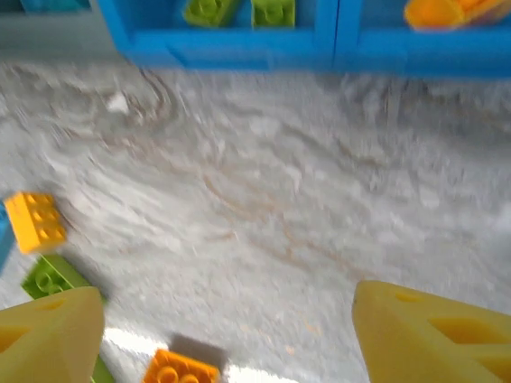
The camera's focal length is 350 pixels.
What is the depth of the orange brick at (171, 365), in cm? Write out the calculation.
Real size ≈ 4.3 cm
Opposite edges: (149, 365), (210, 365)
Size in pixels = 210 - 149 = 61 px
Depth = focal length * real size / size in pixels = 350 * 4.3 / 61 = 24.7 cm
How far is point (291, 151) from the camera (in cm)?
26.6
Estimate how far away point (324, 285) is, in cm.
24.5
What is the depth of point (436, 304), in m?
0.07
